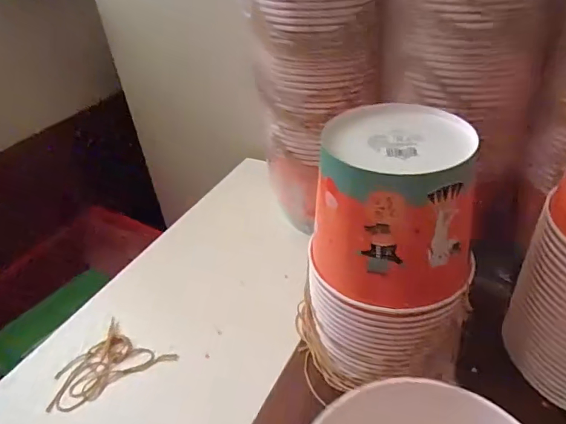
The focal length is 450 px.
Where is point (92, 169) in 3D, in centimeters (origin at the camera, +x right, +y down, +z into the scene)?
(-46.9, -10.5, 113.2)

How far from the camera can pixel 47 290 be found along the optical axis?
1061 mm

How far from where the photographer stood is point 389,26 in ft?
1.554

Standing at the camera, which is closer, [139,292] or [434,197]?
[434,197]

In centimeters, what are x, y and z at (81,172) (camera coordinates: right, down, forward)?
(-48.1, -9.5, 110.2)

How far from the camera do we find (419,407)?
0.310 m

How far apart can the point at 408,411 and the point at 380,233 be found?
13.3 cm

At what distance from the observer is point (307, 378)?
18.85 inches

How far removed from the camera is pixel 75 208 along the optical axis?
43.15 inches

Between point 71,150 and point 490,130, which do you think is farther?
point 71,150

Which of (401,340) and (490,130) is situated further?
(490,130)

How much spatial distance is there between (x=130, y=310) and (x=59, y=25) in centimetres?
74.0

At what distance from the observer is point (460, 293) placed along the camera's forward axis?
0.412 metres

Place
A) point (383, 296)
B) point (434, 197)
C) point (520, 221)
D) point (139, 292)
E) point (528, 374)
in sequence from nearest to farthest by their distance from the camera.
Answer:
point (434, 197) → point (383, 296) → point (528, 374) → point (520, 221) → point (139, 292)

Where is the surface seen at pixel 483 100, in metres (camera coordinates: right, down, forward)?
(0.212, -0.118, 0.474)

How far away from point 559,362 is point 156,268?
0.486 meters

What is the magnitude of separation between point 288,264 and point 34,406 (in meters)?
0.329

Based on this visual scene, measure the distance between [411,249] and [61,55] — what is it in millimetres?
970

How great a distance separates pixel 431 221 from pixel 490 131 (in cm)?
19.6

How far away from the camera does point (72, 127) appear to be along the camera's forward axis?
3.506 feet

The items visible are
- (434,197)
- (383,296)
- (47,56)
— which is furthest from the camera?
(47,56)

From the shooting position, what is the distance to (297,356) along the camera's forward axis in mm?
504

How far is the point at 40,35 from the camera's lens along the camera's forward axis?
0.977m
